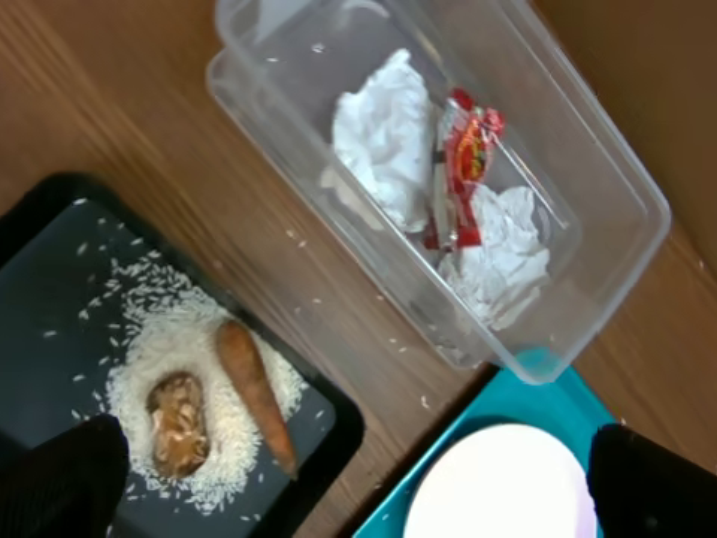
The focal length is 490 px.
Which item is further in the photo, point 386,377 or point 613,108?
point 613,108

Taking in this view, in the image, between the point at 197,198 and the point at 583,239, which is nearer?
the point at 197,198

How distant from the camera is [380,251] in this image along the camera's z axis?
0.38m

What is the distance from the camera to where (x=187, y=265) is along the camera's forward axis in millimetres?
346

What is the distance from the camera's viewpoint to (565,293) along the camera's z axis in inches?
15.37

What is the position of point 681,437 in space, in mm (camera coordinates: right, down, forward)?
(336, 175, 498)

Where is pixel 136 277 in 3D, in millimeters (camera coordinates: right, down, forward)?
(-153, 6, 335)

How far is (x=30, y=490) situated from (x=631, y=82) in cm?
52.9

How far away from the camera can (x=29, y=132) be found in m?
0.32

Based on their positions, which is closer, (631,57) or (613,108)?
(631,57)

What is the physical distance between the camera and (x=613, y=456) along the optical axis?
87mm

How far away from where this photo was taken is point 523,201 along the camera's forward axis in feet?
1.38

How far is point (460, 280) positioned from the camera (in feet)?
1.29

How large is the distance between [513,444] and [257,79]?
0.34m

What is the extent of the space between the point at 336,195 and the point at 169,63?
15.5cm

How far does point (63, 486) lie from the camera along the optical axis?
75 mm

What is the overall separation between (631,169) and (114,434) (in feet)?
1.25

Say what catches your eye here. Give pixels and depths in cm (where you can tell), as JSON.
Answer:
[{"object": "brown-orange food stick", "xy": [254, 411], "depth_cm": 33.9}, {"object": "red-and-silver wrapper", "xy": [463, 157], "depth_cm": 39.5}, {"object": "clear tub", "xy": [598, 165]}, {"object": "white plate", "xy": [501, 486], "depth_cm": 41.3}]
